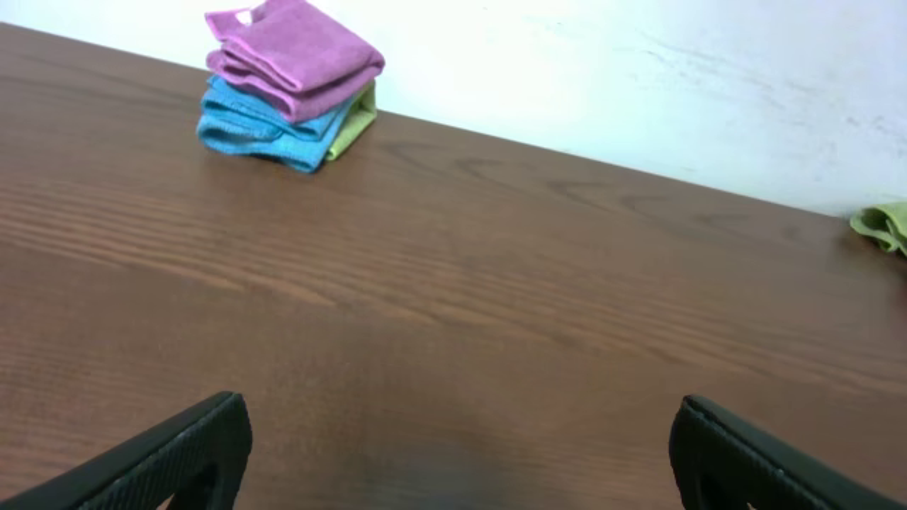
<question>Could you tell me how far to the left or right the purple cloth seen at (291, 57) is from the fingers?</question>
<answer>Approximately 0.148 m to the left.</answer>
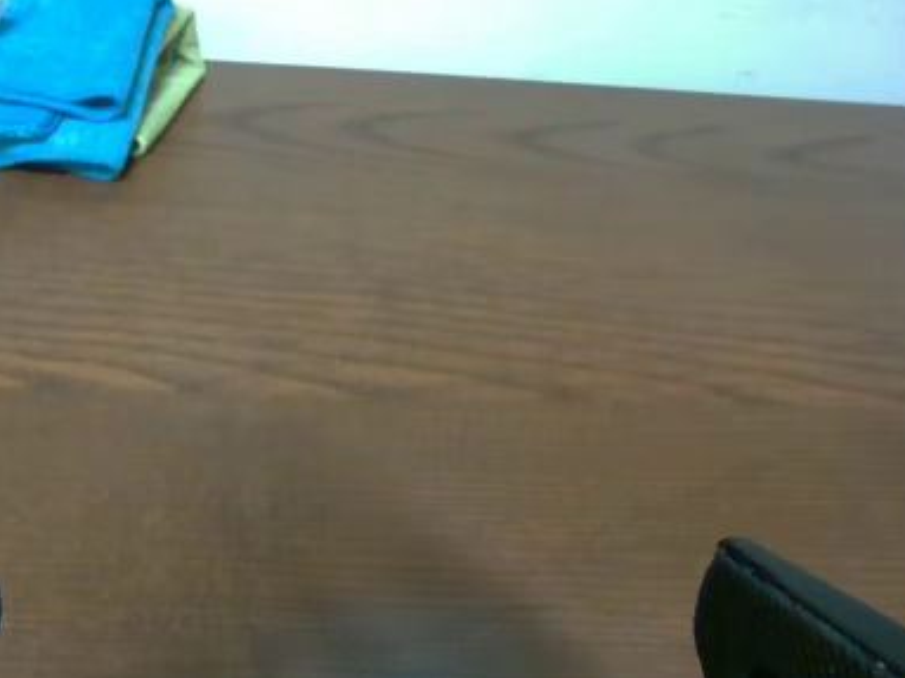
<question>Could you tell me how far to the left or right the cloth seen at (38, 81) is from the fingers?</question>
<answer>Approximately 0.172 m to the left.</answer>
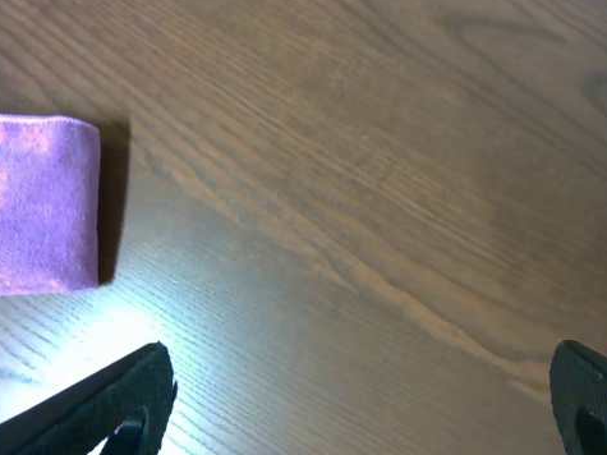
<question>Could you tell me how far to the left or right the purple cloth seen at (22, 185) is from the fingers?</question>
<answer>Approximately 0.235 m to the left.</answer>
